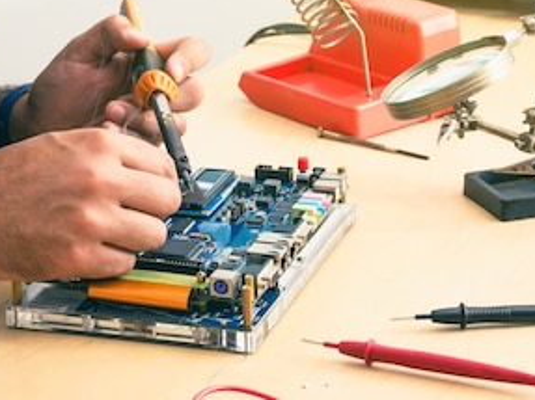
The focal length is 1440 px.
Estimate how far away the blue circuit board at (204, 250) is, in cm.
114.1
